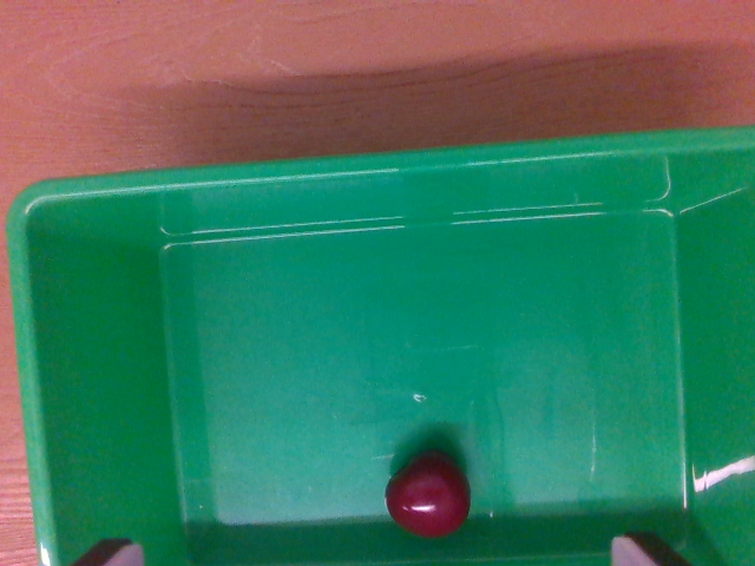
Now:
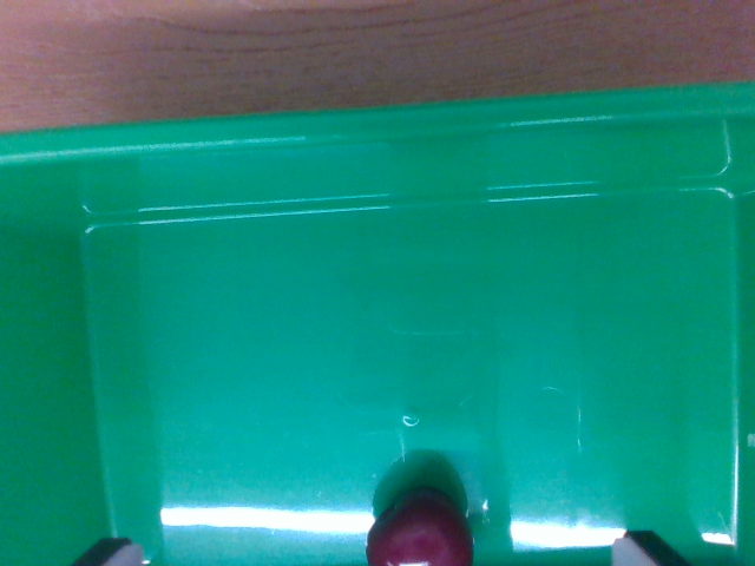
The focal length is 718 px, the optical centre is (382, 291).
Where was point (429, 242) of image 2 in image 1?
[434, 254]
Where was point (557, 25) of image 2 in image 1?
[532, 84]
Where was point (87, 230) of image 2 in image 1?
[165, 247]
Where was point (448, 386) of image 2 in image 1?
[451, 370]
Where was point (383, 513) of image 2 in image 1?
[399, 470]
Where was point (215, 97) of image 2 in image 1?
[264, 142]
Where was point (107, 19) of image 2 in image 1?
[181, 83]
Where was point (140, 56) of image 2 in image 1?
[206, 111]
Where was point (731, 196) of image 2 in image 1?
[671, 215]
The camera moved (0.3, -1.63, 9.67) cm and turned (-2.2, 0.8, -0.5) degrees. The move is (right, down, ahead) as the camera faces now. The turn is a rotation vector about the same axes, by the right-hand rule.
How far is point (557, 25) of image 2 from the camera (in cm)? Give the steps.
In image 1: (532, 84)
Lens distortion: small
With the camera's turn undone = (532, 84) rotated by (2.2, -0.8, 0.5) degrees = (525, 56)
Parallax in x = 525 - 557 = -32 px
Pixels from centre = 525 - 382 = 143 px
Depth = (focal length * move right - pixels from centre * move ahead) / parallax = (718 * 0.3 - 143 * 9.67) / (-32) = (215.4 - 1382.81) / (-32) = -1167.41 / (-32) = 36.5 cm
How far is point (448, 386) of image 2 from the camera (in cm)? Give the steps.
In image 1: (451, 370)
Lens distortion: small
With the camera's turn undone = (451, 370) rotated by (2.2, -0.8, 0.5) degrees = (440, 343)
Parallax in y = 343 - 386 = -43 px
Pixels from centre = 343 - 291 = 52 px
Depth = (focal length * move down - pixels from centre * move ahead) / parallax = (718 * (-1.63) - 52 * 9.67) / (-43) = (-1170.34 - 502.84) / (-43) = -1673.18 / (-43) = 38.9 cm
